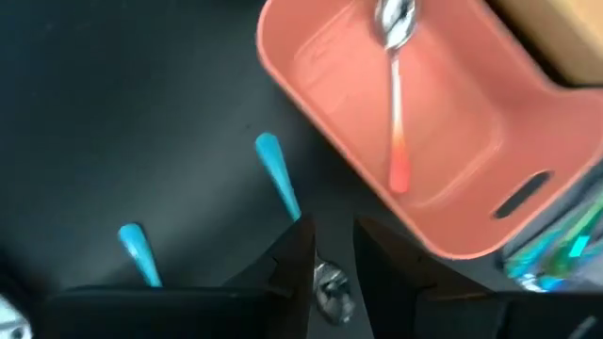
Does the orange-handled spoon at (396, 104) lie closer than 14 inches to the tips of the claw?
yes

Along the approach direction, how far is the small silver spoon at (329, 288) past the fingertips in inches?
4.7 inches ahead.

up or down in the cam view to aim at the small silver spoon at (329, 288)
Move the hand down.

